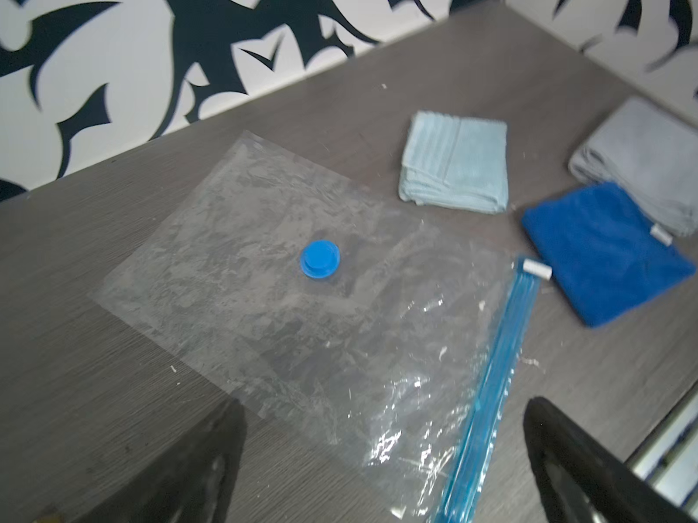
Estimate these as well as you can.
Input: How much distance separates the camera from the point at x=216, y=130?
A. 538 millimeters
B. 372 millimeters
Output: A
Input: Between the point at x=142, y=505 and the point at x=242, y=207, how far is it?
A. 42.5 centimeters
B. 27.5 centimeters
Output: A
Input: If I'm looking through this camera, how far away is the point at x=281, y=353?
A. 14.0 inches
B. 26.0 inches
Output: A
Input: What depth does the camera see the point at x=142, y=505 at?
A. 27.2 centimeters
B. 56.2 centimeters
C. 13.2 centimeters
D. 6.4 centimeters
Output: D
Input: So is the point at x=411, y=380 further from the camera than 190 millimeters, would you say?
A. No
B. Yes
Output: B
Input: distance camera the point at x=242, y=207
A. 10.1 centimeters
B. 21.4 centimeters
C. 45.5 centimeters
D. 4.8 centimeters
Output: C
